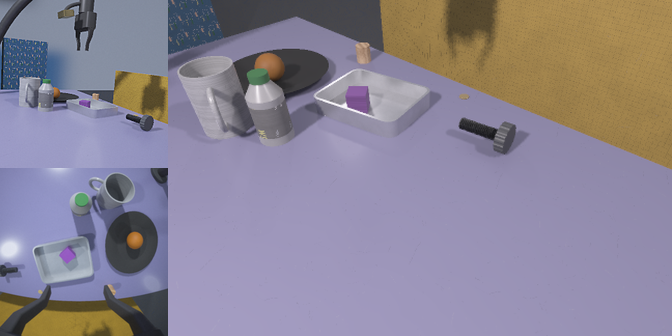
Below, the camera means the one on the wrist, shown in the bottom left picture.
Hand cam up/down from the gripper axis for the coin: down
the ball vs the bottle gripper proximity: bottle
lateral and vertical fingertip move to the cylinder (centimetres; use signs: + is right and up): [12.4, -14.4]
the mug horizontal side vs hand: right
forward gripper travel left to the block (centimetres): 19.6
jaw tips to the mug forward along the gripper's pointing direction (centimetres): 22.4
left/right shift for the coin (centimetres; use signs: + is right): -14.6
